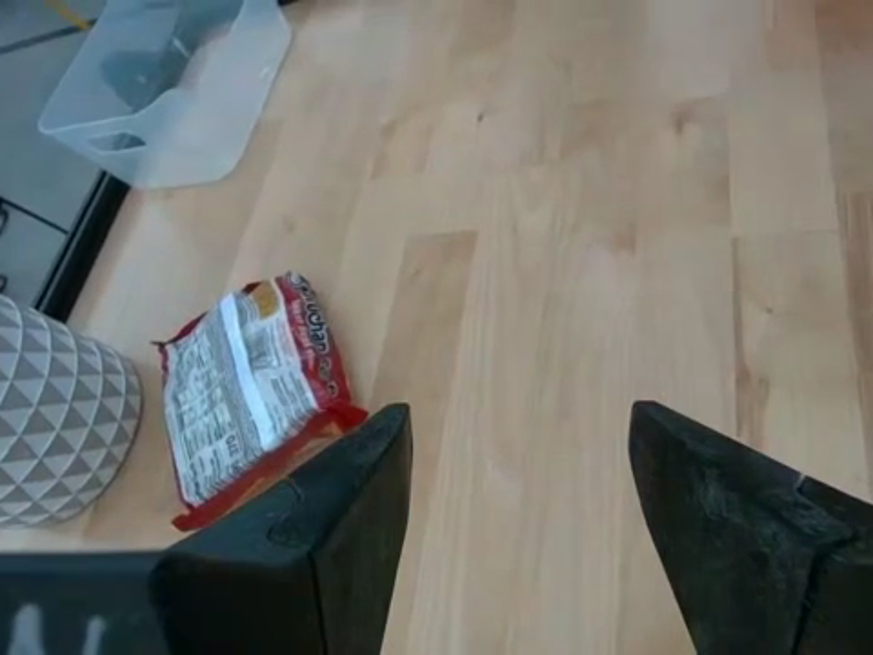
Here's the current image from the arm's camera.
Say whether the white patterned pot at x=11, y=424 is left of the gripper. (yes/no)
Yes.

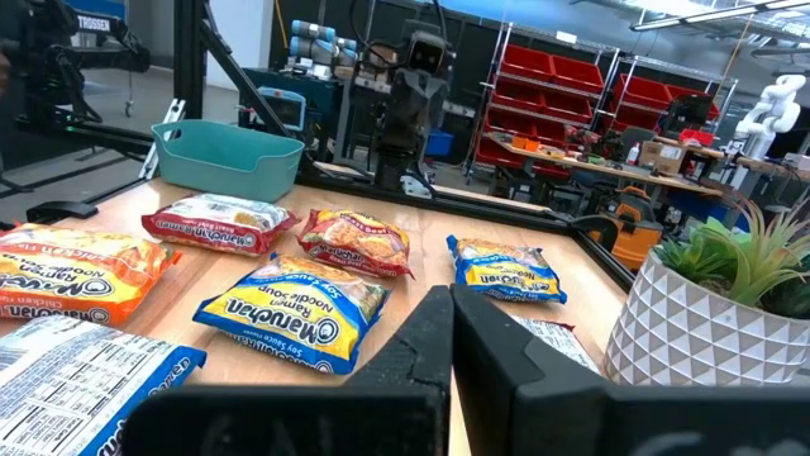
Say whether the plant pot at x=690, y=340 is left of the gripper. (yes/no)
No.

